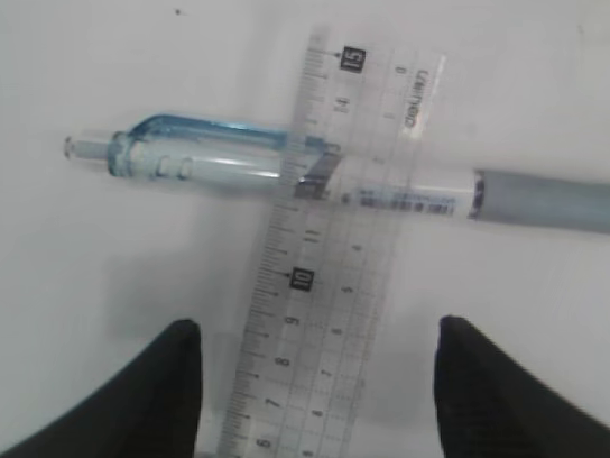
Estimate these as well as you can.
- Estimate how far from the lens the surface at (435, 443) is. Say it as you would aloud.
- Five inches.
- Estimate how far from the lens the ruler near (319, 300) is. Say it as you would aloud.
- Five inches.
- Estimate how far from the lens the surface at (1, 192) is. Say it as you would aloud.
- Five inches.
- Estimate how far from the lens the surface at (265, 61) is. Say it as you would aloud.
- Five inches.
- Estimate how far from the lens the surface at (561, 203) is. Say it as you would aloud.
- Five inches.
- Estimate how far from the lens the surface at (488, 422) is. Say it as you would aloud.
- Four inches.
